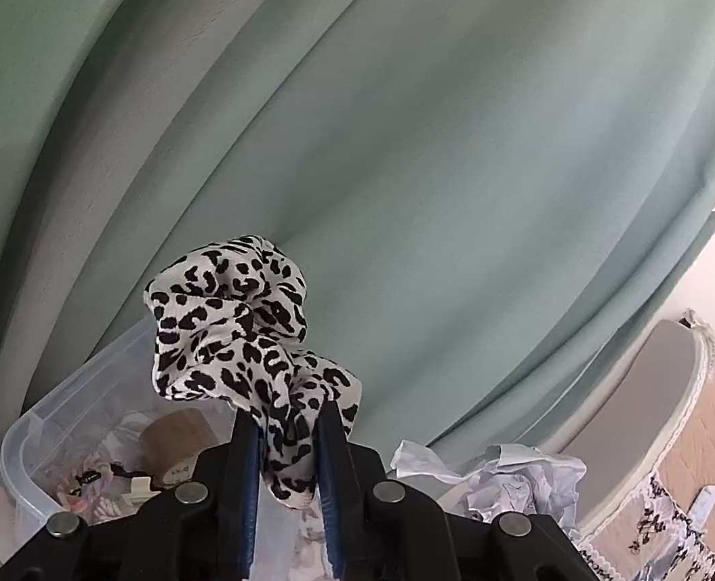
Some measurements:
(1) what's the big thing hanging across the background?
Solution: It's a pale green curtain.
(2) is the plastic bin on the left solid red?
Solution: No, the bin on the left is clear, see-through plastic.
(3) How far off is the leopard-print scrunchie at pixel x=231, y=329 from the tape roll at pixel x=177, y=441?
Solution: roughly 26.4 centimeters
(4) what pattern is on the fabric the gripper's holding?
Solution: black and white leopard print
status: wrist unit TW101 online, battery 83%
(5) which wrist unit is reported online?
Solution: The wrist unit online is TW101.
